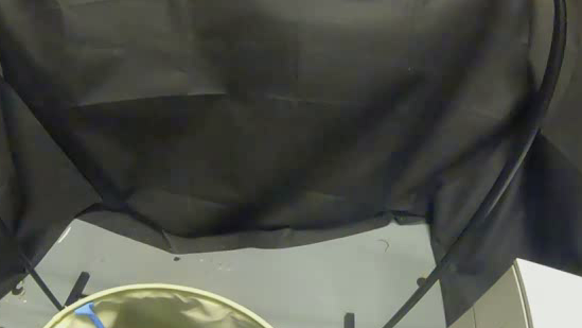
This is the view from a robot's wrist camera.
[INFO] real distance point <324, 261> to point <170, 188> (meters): 0.57
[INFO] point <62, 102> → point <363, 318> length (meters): 1.15
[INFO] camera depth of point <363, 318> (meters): 0.92
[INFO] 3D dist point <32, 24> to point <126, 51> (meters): 0.30
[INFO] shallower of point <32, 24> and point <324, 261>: point <32, 24>
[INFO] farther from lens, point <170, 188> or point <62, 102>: point <170, 188>
